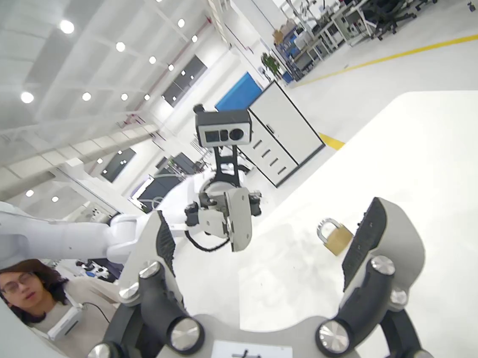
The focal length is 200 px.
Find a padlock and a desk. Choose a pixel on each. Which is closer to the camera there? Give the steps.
Padlock: at (334, 238), depth ≈ 31.4 cm
Desk: at (446, 153), depth ≈ 28.2 cm
Compare the depths: 28.2 < 31.4
Closer: desk
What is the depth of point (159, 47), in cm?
449.3
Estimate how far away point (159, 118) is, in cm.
572.6
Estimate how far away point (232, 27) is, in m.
5.169
